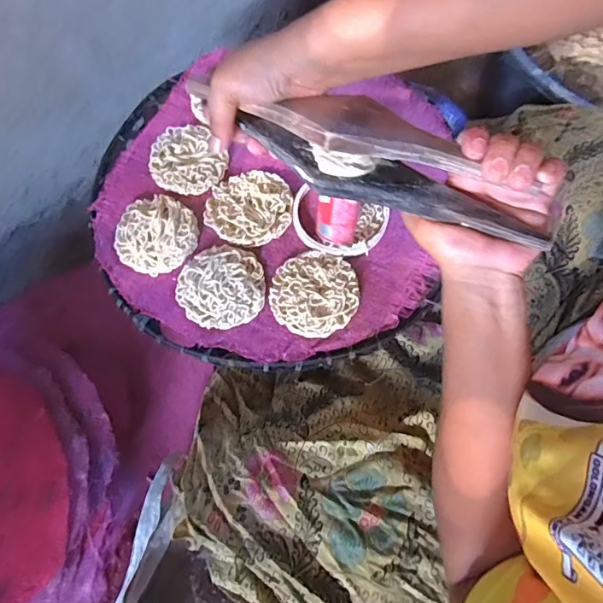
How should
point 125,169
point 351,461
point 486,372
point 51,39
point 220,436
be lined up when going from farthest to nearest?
point 51,39
point 125,169
point 220,436
point 351,461
point 486,372

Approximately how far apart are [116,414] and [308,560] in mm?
304

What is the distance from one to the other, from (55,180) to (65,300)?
6.28 inches

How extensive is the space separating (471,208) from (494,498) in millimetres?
192

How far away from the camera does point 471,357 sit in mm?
326

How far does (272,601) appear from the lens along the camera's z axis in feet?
1.108

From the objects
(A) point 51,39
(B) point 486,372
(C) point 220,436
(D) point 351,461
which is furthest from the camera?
(A) point 51,39

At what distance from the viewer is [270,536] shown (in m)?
0.354

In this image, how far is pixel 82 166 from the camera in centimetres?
64.1

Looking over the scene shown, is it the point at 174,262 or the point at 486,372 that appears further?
the point at 174,262

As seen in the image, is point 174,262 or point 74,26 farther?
point 74,26

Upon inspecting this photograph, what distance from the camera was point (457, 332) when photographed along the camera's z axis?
1.086 ft

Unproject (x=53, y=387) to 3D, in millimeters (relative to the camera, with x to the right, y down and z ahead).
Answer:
(-283, 98, 540)

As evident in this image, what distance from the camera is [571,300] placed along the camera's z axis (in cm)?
44.8

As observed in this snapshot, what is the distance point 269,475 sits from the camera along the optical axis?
0.374 m

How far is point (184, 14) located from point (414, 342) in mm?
528

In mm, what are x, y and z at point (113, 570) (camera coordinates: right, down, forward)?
(-200, 286, 504)

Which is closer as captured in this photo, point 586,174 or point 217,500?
point 217,500

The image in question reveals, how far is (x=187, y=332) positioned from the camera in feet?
1.333

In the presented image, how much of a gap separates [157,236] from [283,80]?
178mm

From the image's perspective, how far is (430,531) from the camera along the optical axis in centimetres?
36.1

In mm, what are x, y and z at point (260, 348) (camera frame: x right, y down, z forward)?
(-35, 40, 400)

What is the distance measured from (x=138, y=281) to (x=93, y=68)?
1.040ft
